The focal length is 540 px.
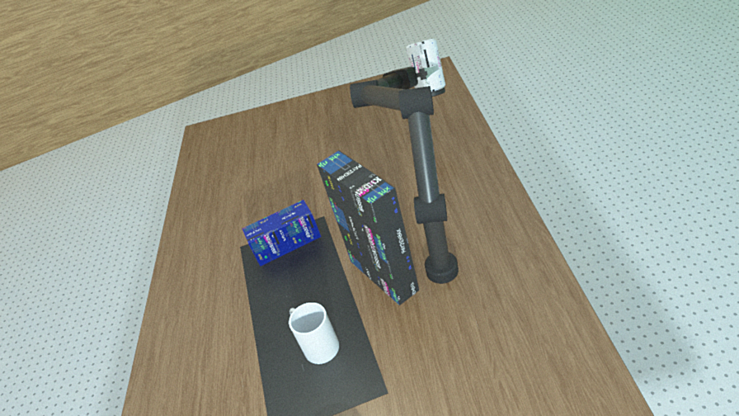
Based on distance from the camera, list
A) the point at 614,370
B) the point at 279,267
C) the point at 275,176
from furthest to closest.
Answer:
1. the point at 275,176
2. the point at 279,267
3. the point at 614,370

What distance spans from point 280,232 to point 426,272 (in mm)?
379

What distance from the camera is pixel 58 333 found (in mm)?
2435

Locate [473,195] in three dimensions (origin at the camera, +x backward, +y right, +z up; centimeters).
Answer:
(-139.9, 26.7, 3.3)

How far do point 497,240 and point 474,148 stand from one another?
14.25 inches

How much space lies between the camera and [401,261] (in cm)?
112.0

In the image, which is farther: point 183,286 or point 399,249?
point 183,286

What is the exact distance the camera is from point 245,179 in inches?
65.50

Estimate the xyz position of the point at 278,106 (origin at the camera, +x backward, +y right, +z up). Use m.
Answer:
(-1.950, -0.328, 0.364)

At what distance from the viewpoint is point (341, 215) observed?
3.848 feet

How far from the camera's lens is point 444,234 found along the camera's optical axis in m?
1.14

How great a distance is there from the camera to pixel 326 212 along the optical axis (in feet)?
4.83

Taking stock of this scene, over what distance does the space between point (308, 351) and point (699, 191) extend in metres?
1.93

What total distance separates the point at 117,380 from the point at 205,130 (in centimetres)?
108.6

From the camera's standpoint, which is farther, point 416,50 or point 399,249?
point 416,50

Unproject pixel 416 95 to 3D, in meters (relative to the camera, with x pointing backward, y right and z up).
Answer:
(-1.035, 0.091, 0.215)

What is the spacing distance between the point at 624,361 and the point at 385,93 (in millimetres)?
1282

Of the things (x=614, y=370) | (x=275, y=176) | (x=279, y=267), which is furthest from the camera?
(x=275, y=176)

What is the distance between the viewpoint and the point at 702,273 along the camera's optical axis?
1.97m

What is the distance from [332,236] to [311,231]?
0.190ft

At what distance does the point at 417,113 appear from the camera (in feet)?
3.43

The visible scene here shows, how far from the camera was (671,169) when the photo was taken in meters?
2.38
